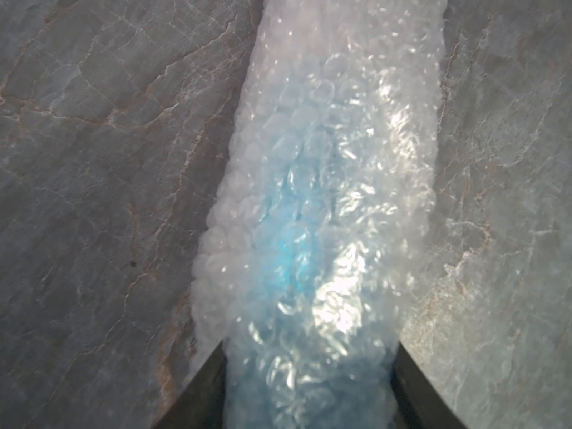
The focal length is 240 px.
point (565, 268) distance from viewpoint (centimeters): 13.0
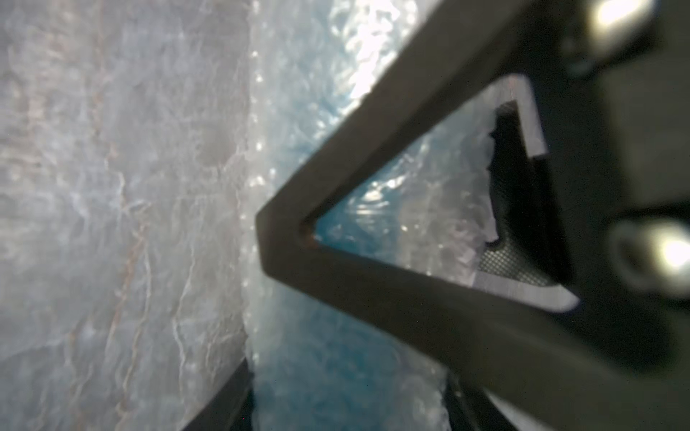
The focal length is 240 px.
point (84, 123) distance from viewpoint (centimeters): 7.4
